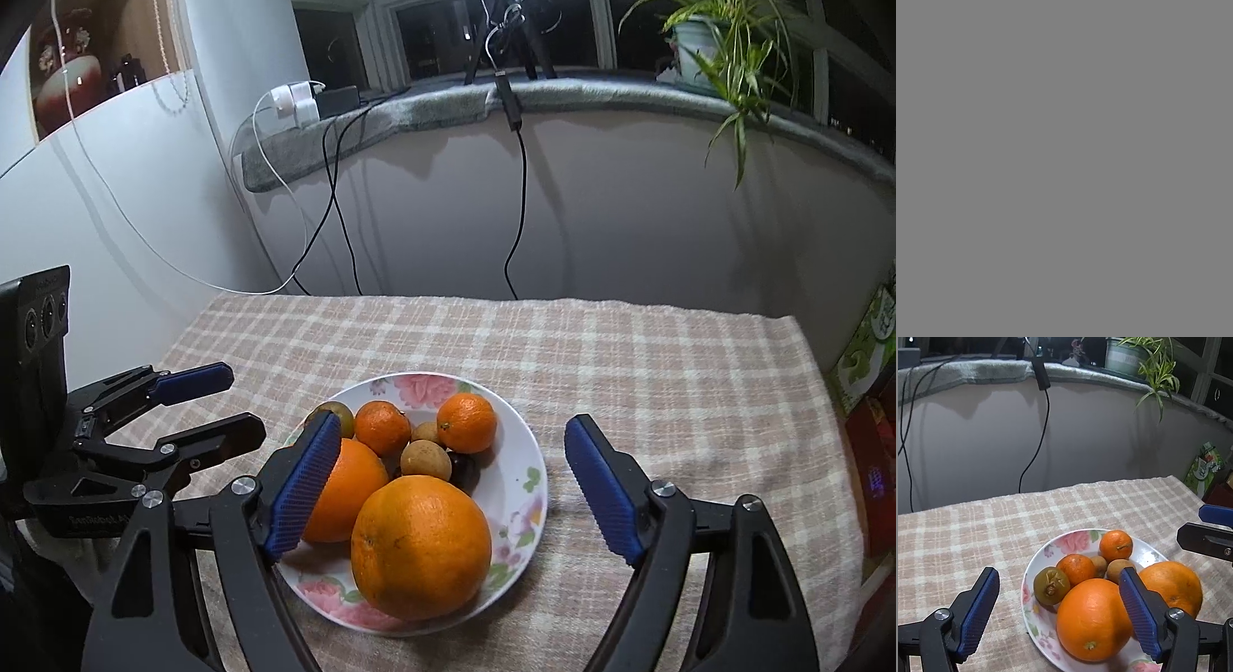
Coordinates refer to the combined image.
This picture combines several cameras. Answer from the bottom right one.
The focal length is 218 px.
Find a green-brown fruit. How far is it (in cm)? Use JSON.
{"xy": [1049, 585], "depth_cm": 17.3}
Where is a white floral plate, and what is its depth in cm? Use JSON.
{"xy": [1040, 558], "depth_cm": 21.5}
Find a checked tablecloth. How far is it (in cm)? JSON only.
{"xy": [904, 555], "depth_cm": 21.1}
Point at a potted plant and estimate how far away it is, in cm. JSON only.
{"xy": [1129, 354], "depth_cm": 43.4}
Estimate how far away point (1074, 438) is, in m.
0.48
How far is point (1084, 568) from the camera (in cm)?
19.6
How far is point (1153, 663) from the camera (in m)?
0.14
